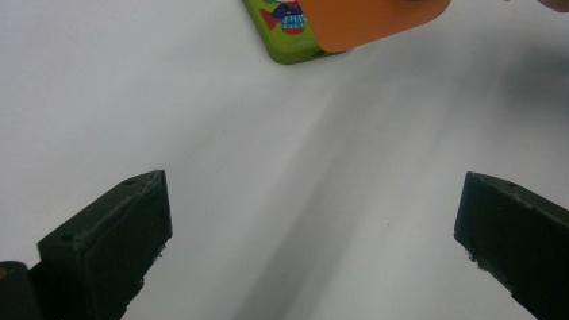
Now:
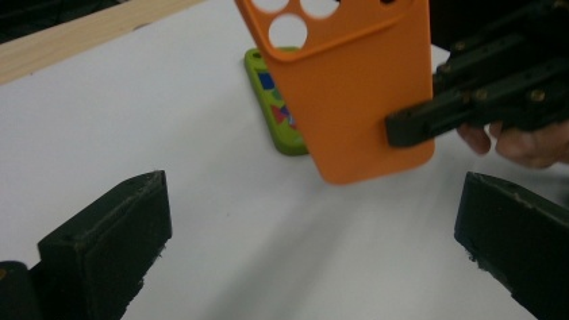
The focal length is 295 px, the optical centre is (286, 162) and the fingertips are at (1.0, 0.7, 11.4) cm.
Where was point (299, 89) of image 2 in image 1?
out of view
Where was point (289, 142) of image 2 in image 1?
[286, 48]
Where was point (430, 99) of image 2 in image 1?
out of view
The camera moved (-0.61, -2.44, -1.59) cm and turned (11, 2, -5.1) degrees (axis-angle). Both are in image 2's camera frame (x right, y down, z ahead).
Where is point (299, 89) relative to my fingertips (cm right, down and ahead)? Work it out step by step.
Same point in image 1: out of view, so can't triangulate
Estimated depth ≈ 14.0 cm
Right of the camera = (x - centre x) × depth / focal length = (299 - 286) × 14.0 / 295 = 0.6 cm
Down from the camera = (y - centre y) × depth / focal length = (89 - 162) × 14.0 / 295 = -3.5 cm
From the fingertips = (right, down, depth) - fingertips = (0.6, -3.5, 14.0) - (1.0, 0.7, 11.4) = (-0.4, -4.2, 2.6) cm
Would closing now pinch that exact spot? no
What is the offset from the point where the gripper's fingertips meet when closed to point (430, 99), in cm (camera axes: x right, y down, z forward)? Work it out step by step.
Same point in image 1: out of view, so can't triangulate
Estimated depth ≈ 15.4 cm
Right of the camera = (x - centre x) × depth / focal length = (430 - 286) × 15.4 / 295 = 7.5 cm
Down from the camera = (y - centre y) × depth / focal length = (99 - 162) × 15.4 / 295 = -3.3 cm
From the fingertips = (right, down, depth) - fingertips = (7.5, -3.3, 15.4) - (1.0, 0.7, 11.4) = (6.5, -4.0, 4.0) cm
Would closing now pinch that exact spot? no
